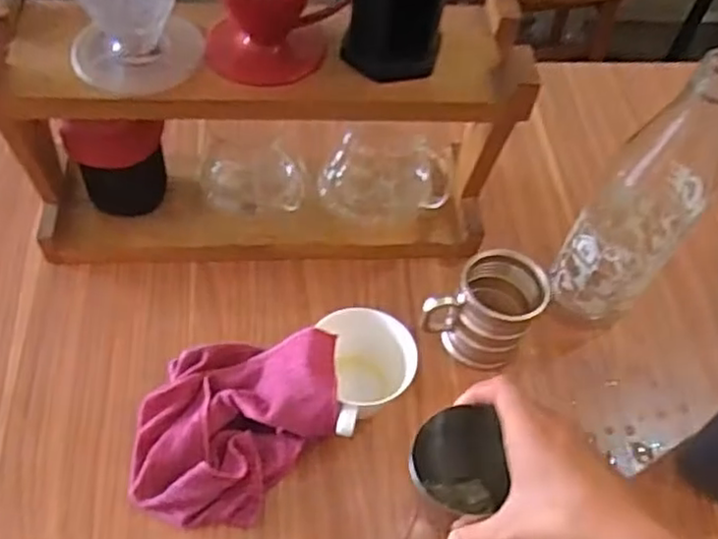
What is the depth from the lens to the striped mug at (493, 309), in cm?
61.4
